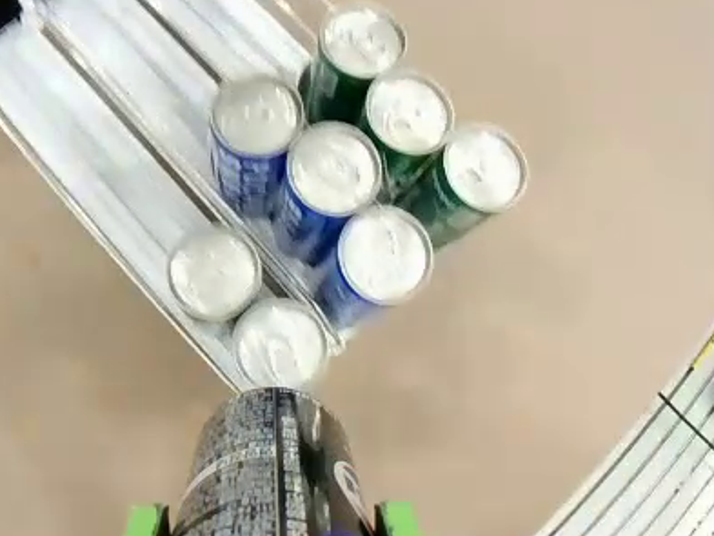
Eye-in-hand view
### From the camera, how far is the held can @ (269, 518)? Use a full sentence.
The held can @ (269, 518) has a depth from the camera of 11.5 cm.

### Pixel (55, 233) is how far from the held can @ (269, 518)? Use a full sentence.
The real-world distance between the held can @ (269, 518) and pixel (55, 233) is approximately 40.4 cm.

### Report the depth value at the white dispenser @ (102, 100). Use a full sentence.
In camera coordinates, the white dispenser @ (102, 100) has a depth of 47.3 cm.

### Check: pixel (55, 233) nearer than 100 cm to camera? Write 1 for yes and 0 for no.
1

